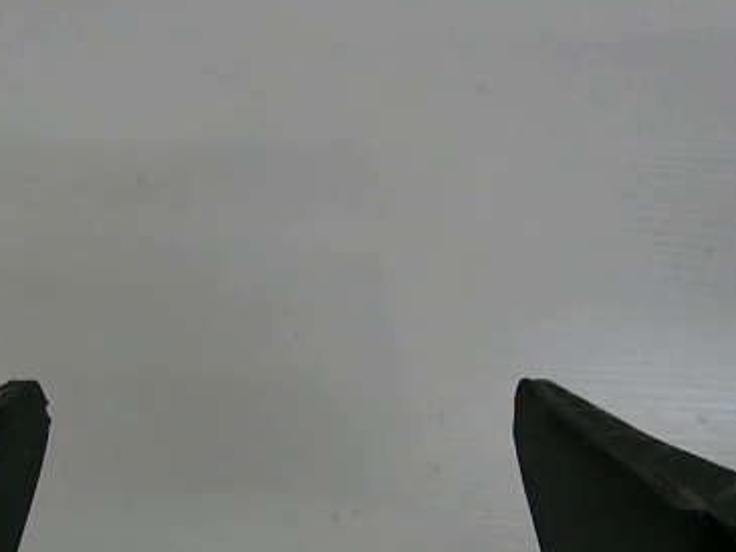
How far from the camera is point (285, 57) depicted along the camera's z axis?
1.181 feet

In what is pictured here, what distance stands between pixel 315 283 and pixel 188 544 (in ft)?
0.36

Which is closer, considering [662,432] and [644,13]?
[662,432]

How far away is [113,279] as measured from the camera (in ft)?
1.03

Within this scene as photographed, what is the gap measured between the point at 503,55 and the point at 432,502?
0.652ft

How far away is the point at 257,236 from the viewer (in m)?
0.32

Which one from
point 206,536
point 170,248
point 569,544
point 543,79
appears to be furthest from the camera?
point 543,79

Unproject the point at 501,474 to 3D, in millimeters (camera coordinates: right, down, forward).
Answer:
(48, 72, 286)

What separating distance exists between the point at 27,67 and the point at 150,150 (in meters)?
0.08

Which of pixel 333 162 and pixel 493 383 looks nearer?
pixel 493 383

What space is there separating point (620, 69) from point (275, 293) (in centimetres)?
18.1

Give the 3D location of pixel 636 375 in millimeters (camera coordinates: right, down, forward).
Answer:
(99, 37, 301)

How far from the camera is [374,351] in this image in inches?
11.96

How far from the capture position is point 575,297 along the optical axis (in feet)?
1.03

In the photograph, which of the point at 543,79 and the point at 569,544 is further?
the point at 543,79

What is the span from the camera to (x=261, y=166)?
1.105ft

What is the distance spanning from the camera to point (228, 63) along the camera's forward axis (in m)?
0.36

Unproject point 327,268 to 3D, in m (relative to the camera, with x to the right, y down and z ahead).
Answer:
(-0.017, -0.003, 0.318)

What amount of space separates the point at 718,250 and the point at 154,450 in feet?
0.76

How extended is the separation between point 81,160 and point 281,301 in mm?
112

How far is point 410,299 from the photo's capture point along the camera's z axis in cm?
31.3

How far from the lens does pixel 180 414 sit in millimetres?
293

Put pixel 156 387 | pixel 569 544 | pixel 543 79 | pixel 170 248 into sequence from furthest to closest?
pixel 543 79
pixel 170 248
pixel 156 387
pixel 569 544
